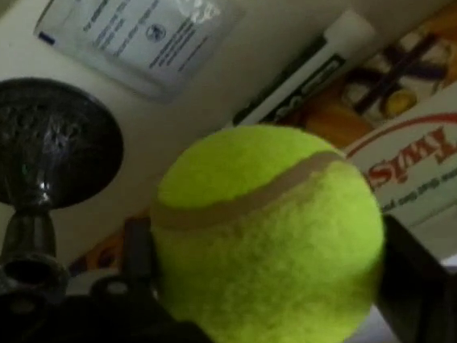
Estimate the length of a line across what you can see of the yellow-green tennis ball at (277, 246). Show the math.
Real size ≈ 5.4 cm
Edge pixels: (156, 246), (382, 246)
Size in pixels = 382 − 156 = 226 px
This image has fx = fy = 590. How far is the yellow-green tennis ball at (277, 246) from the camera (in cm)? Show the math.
Distance from the camera = focal length × real size ÷ size in pixels = 590 × 5.4 ÷ 226 = 14.1 cm
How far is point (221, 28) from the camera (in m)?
0.281
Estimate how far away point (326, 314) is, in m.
0.135
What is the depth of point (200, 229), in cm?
13.8
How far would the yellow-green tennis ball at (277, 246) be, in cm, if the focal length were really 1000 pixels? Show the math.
Distance from the camera = focal length × real size ÷ size in pixels = 1000 × 5.4 ÷ 226 = 23.9 cm
